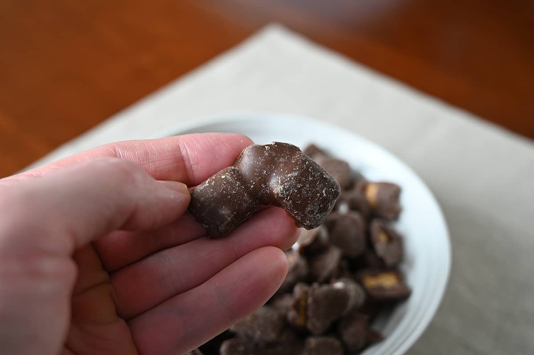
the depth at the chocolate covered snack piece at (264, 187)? about 0.268 metres
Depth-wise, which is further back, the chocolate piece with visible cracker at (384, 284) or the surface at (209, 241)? the chocolate piece with visible cracker at (384, 284)
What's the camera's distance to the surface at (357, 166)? about 0.367 metres
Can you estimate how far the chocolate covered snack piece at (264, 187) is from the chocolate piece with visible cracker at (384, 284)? about 0.084 metres
